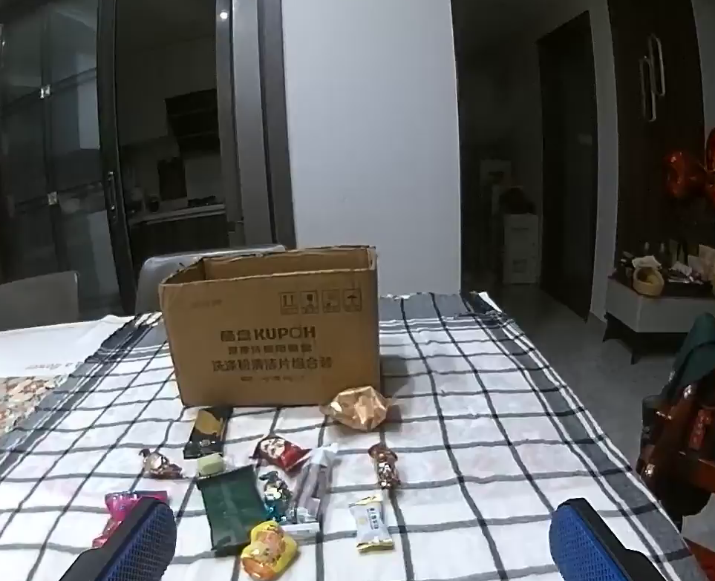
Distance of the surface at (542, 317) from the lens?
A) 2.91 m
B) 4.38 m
A
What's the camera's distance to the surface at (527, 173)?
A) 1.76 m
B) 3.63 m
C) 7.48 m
B
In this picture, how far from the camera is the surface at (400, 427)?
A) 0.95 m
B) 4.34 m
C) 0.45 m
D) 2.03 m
C
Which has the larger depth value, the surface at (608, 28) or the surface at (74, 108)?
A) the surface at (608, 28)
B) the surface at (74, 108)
A
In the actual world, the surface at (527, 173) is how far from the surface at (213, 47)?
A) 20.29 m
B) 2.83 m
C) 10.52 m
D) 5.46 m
B
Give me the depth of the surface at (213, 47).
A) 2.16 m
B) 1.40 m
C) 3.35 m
C
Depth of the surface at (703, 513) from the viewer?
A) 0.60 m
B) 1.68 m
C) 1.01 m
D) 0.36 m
C
